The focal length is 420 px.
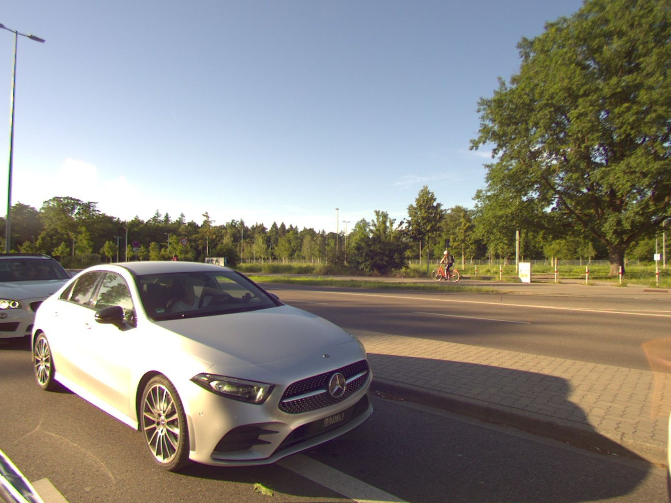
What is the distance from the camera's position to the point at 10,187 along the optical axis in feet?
65.0

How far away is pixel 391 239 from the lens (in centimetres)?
3239

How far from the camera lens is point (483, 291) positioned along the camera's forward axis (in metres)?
18.9

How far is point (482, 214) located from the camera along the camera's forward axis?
3837 cm

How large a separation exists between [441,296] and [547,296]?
4485 mm

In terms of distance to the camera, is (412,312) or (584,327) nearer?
(584,327)

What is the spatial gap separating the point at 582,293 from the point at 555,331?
1202 cm

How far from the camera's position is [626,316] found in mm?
9966

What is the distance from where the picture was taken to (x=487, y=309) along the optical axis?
37.9 feet

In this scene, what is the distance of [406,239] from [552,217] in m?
12.8

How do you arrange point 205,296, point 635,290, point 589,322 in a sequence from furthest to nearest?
point 635,290 → point 589,322 → point 205,296

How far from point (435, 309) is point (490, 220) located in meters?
23.6

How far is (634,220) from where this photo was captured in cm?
2976

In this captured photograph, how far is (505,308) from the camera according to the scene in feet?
39.0

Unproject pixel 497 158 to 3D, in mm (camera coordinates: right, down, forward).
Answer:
(12984, -7271, 33920)

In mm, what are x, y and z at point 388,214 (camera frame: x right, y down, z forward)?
(3999, -2736, 31875)

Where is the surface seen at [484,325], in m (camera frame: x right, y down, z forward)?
(3.15, 1.51, 8.91)

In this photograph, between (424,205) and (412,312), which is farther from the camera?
(424,205)

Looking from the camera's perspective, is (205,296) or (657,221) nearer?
(205,296)

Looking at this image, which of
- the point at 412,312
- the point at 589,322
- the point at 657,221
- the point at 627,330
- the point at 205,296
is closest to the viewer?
the point at 205,296

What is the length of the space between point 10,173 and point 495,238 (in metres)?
32.5

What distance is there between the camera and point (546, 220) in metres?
35.3

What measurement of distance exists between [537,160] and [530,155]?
618 mm
